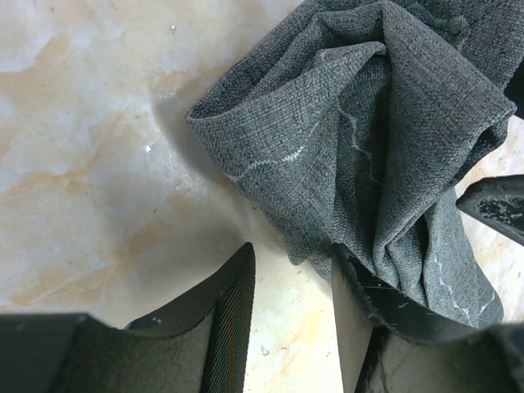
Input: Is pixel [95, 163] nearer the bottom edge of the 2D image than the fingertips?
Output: No.
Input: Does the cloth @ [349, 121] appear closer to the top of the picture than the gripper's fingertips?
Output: Yes.
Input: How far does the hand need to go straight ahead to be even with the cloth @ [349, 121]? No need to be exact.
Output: Around 3 cm.
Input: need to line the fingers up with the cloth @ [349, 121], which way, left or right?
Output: Right.
